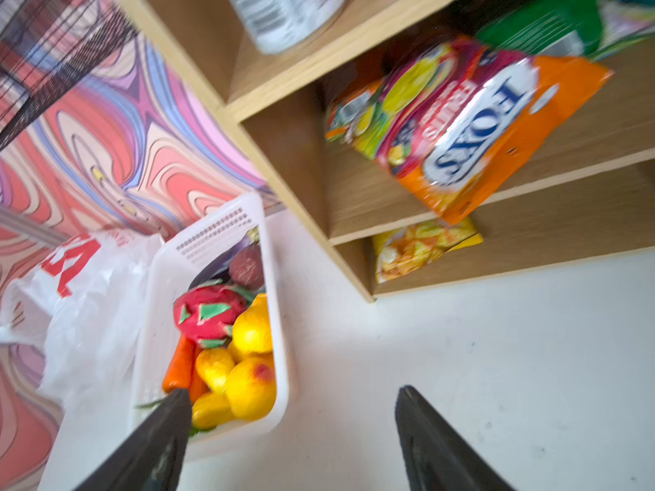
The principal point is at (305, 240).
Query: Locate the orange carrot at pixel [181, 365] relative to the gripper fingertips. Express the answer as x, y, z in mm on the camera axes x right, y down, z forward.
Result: (-178, 133, 350)
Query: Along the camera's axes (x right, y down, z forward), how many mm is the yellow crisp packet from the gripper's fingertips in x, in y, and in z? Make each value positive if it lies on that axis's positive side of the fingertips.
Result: (154, -46, 270)
